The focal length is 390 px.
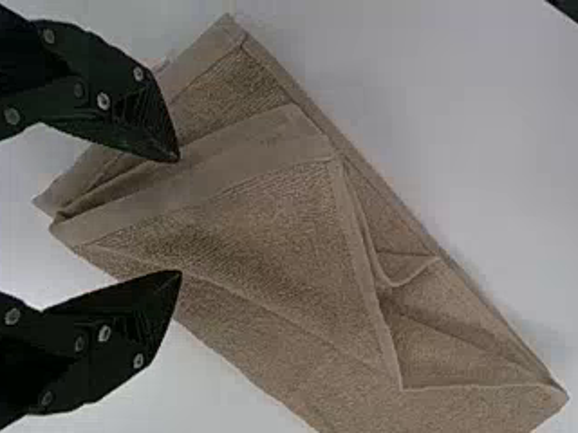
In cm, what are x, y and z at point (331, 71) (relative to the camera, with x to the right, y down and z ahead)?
(3.0, -10.3, 27.4)

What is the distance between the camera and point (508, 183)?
0.286m

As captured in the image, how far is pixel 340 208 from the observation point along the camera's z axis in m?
0.291

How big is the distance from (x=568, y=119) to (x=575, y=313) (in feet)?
0.581

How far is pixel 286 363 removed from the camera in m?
0.351

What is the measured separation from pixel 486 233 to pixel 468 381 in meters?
0.148

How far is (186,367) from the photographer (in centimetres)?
34.2

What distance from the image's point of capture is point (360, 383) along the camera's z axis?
35.6cm

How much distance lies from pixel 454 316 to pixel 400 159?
0.512 feet

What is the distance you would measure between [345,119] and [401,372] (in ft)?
0.757

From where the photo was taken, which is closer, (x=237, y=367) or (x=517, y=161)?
(x=517, y=161)

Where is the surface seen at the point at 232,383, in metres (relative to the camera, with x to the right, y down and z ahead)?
(-0.050, 0.148, 0.352)

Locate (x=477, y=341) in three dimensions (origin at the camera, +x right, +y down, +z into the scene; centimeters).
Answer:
(17.5, 11.6, 35.0)

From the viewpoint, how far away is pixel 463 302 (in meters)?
0.333

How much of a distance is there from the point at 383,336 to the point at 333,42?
23.7 cm

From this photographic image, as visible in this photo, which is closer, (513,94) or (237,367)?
(513,94)

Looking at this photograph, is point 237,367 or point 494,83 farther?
point 237,367

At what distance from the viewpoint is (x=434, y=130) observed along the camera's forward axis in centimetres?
27.7

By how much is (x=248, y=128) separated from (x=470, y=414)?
336 mm

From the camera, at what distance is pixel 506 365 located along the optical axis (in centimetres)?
34.5

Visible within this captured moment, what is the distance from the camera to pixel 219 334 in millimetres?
337
